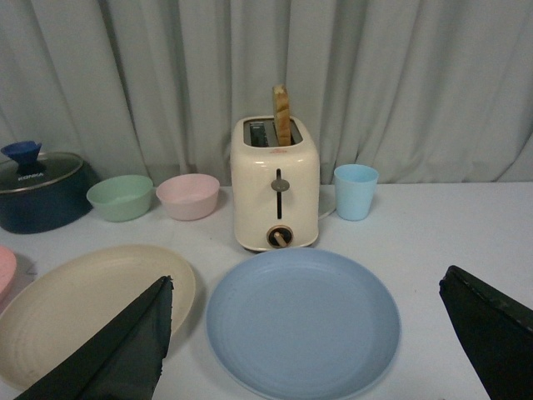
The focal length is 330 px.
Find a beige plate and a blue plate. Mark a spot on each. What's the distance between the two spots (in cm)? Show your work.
Beige plate: pixel (60, 312), depth ≈ 42.3 cm
Blue plate: pixel (302, 321), depth ≈ 40.5 cm
Difference across the image ≈ 30.9 cm
Depth difference = 42.3 - 40.5 = 1.8 cm
Distance = √(difference across the image² + depth difference²) = √(30.9² + 1.8²) = 31.0 cm
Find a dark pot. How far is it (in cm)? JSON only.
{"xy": [43, 191], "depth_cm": 56.4}
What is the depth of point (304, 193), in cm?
47.8
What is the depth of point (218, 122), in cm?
64.1
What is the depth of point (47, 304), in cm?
43.0
